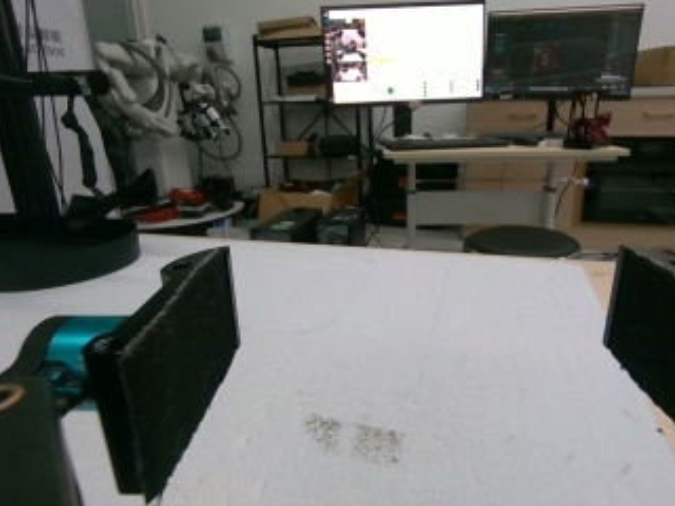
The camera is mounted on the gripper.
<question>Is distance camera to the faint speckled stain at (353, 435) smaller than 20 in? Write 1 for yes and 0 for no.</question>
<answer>1</answer>
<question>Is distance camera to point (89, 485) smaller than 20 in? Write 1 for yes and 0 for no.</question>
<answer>1</answer>
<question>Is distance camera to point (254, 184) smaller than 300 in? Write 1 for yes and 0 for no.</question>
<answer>1</answer>
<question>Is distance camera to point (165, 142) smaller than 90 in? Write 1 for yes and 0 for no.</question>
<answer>0</answer>
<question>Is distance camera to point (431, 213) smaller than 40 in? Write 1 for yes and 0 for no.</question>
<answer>0</answer>
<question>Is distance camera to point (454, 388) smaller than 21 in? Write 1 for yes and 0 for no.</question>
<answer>1</answer>
